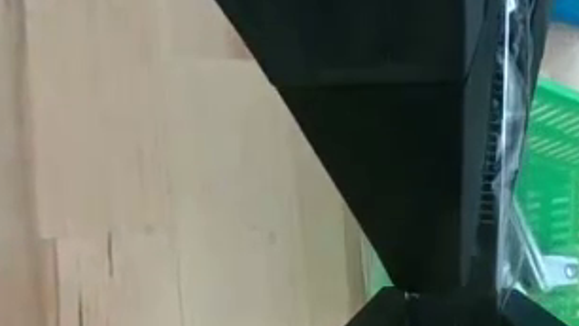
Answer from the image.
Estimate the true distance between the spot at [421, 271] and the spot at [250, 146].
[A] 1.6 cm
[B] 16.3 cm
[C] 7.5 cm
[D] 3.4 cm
[B]
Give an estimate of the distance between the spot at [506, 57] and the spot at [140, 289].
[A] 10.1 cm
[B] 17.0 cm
[B]
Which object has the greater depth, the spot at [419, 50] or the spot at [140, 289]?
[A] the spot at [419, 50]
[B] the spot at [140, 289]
[B]
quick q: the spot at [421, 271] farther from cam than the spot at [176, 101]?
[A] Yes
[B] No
[B]
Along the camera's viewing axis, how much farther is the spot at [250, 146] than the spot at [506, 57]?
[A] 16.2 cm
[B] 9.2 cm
[A]
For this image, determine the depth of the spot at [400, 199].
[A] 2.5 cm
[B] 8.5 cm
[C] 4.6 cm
[B]
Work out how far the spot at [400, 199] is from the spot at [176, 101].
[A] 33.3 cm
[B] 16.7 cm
[B]
